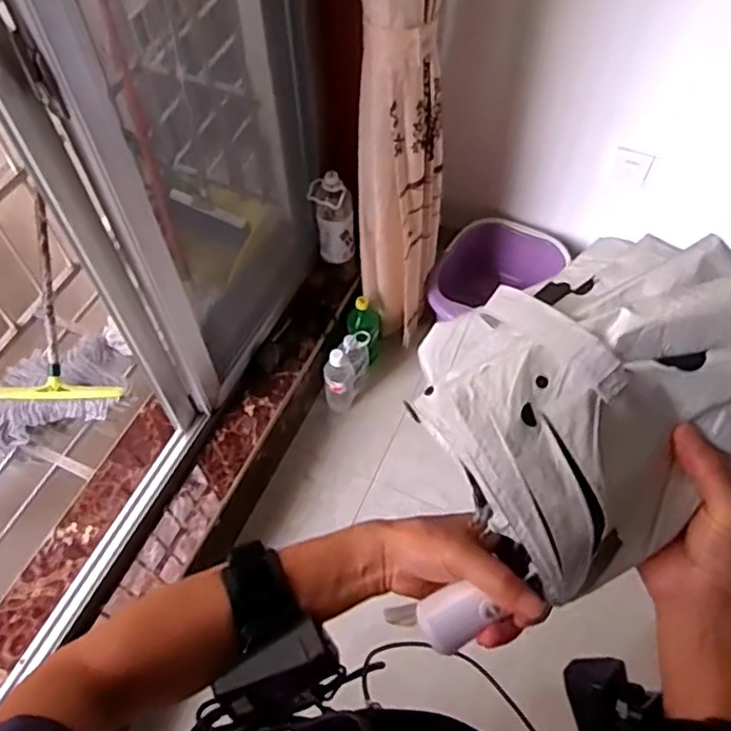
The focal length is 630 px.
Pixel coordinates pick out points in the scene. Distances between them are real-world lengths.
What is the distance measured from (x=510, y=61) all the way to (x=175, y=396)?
1080 mm

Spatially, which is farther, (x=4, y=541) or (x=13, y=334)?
(x=13, y=334)

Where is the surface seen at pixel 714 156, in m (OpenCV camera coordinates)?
(0.797, -0.477, 1.445)

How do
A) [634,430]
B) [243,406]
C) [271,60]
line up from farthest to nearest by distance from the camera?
1. [243,406]
2. [271,60]
3. [634,430]

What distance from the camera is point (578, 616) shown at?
3.602 ft

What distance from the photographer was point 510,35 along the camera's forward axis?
1434 mm

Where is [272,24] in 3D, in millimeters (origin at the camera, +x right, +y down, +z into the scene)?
(-177, -645, 1198)

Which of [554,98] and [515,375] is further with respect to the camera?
[554,98]

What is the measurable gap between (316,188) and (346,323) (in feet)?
1.117

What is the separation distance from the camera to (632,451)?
33.1 cm

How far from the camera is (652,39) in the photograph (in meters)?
1.355

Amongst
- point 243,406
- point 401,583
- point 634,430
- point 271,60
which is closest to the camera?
point 634,430

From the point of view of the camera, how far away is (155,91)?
1.816 m

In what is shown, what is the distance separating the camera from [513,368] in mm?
340

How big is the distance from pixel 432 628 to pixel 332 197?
1.166 meters

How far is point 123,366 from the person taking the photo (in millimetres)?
1650

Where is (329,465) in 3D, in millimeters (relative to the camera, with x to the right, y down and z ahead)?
(-93, 255, 1620)

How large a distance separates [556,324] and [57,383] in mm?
1377

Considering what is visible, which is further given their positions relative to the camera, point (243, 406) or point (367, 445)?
point (367, 445)

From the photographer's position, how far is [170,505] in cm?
131.7

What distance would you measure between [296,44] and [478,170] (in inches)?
23.36

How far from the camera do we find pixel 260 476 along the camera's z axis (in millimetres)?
1456

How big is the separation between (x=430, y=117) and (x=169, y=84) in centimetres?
97.9
